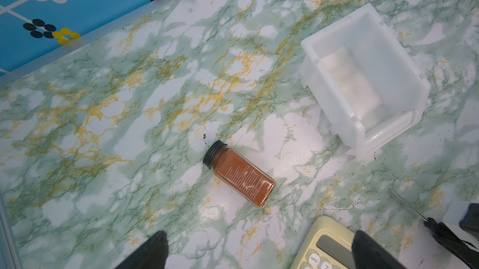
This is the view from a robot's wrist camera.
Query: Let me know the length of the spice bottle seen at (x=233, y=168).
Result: 0.104 m
